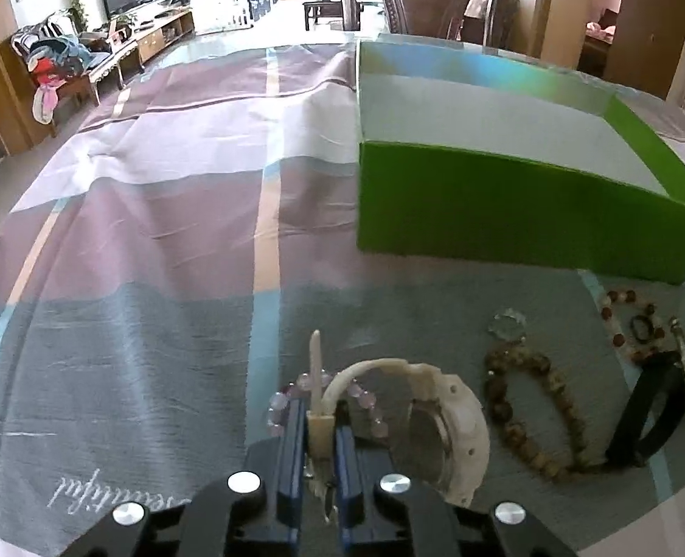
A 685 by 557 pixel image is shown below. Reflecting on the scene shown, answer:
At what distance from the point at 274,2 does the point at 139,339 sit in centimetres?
557.8

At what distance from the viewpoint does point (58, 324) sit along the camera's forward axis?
0.183 m

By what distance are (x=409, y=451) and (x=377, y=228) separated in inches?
4.55

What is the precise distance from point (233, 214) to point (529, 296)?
0.194m

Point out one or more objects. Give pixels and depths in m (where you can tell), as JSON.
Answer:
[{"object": "green box", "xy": [517, 222], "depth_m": 0.191}, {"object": "pale purple bead bracelet", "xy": [283, 402]}, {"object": "white watch", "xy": [444, 417], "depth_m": 0.118}, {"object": "brown bead bracelet", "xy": [535, 411]}, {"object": "tablecloth", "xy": [121, 356], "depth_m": 0.171}, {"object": "black band", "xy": [651, 411]}]

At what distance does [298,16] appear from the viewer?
12.334 feet

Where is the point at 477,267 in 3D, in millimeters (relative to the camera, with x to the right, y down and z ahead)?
(81, -8, 215)

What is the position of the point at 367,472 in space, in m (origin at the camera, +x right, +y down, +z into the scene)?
(0.006, 0.045, 0.080)

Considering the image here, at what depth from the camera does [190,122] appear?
0.340 meters

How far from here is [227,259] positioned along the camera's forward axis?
215 mm

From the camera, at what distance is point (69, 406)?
0.150 m

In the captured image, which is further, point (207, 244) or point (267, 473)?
point (207, 244)

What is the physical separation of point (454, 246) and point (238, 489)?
179mm

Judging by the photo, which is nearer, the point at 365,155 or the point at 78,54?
the point at 365,155

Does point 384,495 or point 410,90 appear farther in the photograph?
point 410,90

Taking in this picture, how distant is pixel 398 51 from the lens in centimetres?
29.7

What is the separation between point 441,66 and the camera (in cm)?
30.3

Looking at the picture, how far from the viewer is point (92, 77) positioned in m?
1.986
